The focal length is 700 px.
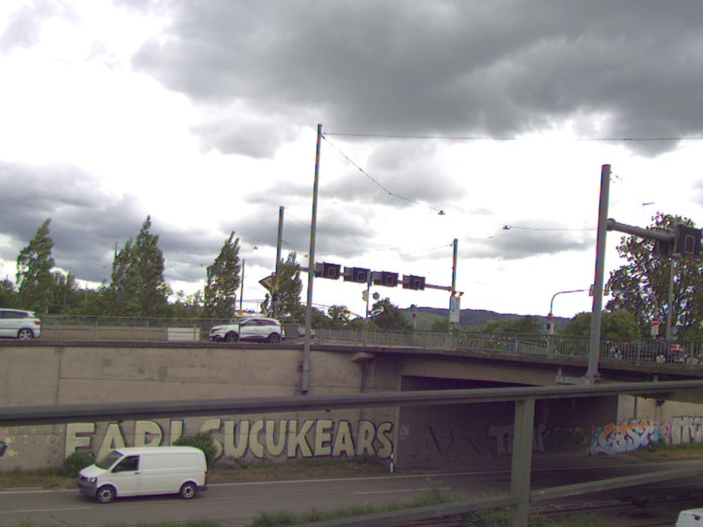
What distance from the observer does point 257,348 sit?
37.1 meters

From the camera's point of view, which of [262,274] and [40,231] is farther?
[262,274]

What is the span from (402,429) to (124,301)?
1894cm

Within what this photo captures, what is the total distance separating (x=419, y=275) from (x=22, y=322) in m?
41.0

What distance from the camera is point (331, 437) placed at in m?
39.3

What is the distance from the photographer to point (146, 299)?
50.6 m

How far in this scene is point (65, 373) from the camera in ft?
103

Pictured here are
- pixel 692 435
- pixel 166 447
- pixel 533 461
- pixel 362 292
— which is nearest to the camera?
pixel 166 447

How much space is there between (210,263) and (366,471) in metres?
19.3

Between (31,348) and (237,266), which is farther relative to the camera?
(237,266)

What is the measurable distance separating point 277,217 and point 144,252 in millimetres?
11886

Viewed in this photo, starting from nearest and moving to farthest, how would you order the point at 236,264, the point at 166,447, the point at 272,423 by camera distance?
the point at 166,447 → the point at 272,423 → the point at 236,264

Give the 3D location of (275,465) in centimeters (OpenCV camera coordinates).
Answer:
(-393, 998, 3513)

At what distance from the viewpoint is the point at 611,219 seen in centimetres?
2994

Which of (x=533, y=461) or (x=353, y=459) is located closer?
(x=353, y=459)

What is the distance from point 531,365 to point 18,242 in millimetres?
30467

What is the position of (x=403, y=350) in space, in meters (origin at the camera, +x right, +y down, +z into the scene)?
(3.07, 4.95, 41.46)

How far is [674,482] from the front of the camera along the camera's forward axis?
39.0 meters

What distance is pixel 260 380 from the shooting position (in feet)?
122

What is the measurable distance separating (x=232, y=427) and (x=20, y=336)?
1141cm

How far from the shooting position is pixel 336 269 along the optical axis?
6106 centimetres

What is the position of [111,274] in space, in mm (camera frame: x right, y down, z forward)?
(-15340, 620, 44030)

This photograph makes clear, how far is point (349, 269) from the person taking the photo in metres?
61.7
